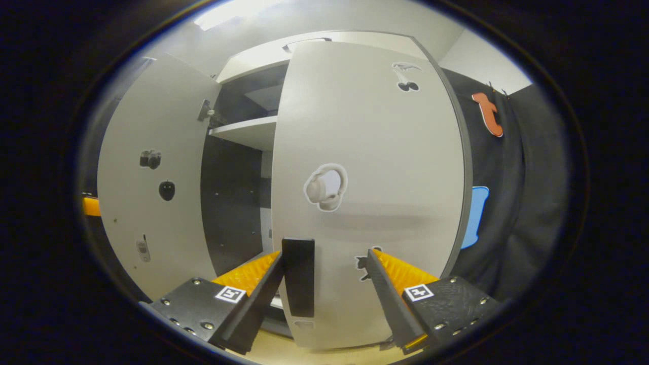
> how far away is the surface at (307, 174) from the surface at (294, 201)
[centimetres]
About 4.1 centimetres.
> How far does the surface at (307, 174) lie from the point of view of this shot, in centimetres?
About 19.8 centimetres.
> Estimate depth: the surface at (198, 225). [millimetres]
About 281 millimetres.
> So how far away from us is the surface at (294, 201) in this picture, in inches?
About 7.9 inches.
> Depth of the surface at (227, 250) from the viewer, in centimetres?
About 38.1 centimetres.
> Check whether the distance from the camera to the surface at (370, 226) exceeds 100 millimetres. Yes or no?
Yes.
